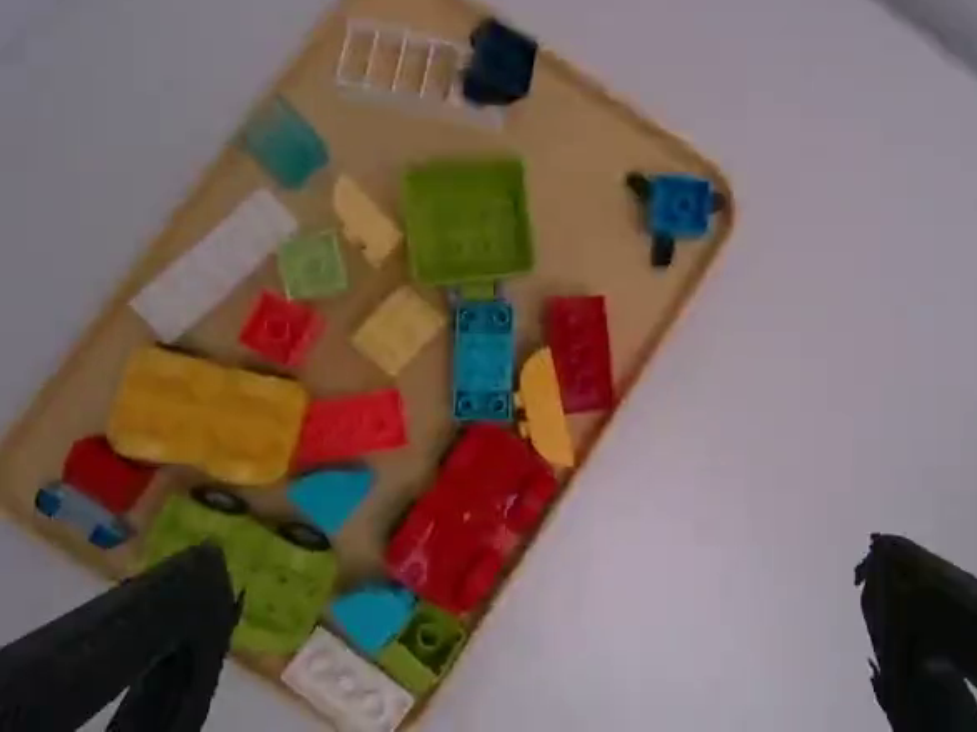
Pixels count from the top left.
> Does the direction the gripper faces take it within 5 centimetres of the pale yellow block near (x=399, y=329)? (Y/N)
N
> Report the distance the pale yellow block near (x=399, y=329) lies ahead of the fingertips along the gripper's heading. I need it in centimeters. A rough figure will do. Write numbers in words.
Twenty-five centimetres
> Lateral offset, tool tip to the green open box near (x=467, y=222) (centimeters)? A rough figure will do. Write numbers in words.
Left: four centimetres
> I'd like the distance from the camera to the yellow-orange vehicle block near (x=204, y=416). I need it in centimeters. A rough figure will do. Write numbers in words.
Thirty-four centimetres
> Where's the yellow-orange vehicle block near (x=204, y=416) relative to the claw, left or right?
Left
